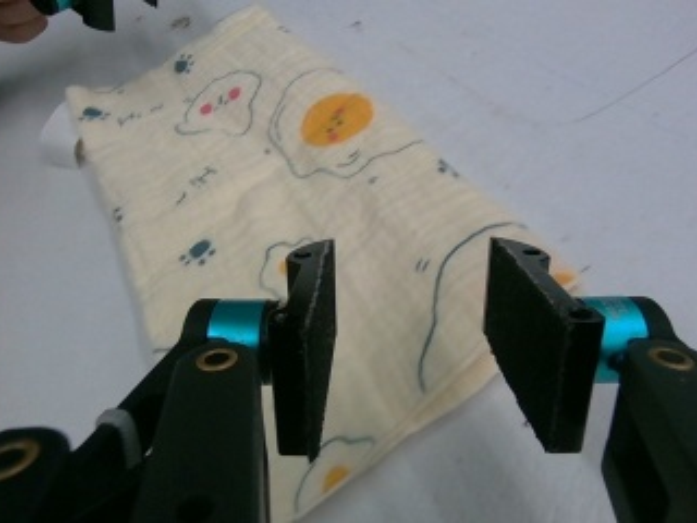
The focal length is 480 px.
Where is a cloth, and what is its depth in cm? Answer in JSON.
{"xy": [253, 160], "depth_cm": 23.7}
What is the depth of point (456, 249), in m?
0.161
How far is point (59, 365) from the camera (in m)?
0.197
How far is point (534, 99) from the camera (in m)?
0.223
